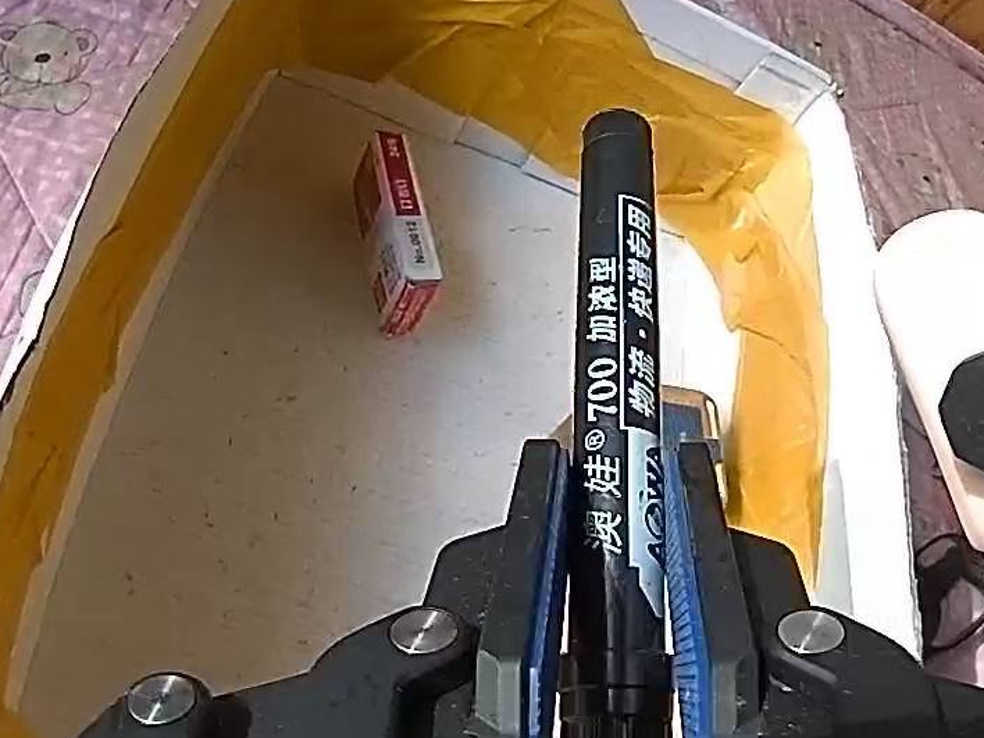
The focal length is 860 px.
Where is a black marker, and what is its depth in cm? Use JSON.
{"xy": [616, 685], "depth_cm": 9.9}
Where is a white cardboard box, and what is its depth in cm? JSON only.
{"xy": [277, 478], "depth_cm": 26.7}
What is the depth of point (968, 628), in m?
0.362
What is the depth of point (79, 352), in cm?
20.0
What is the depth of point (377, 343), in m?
0.315
